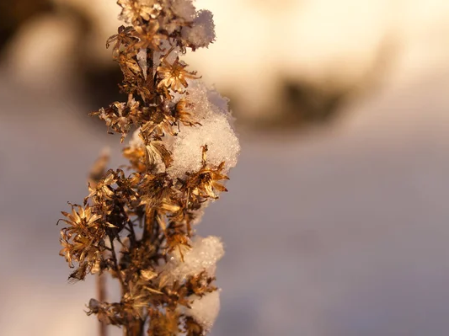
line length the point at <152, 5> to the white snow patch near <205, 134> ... 2.2 centimeters
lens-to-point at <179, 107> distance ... 10.5 centimeters
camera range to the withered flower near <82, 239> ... 10.9 centimeters
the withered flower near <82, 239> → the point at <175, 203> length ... 1.5 centimeters
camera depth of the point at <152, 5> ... 10.0 centimeters
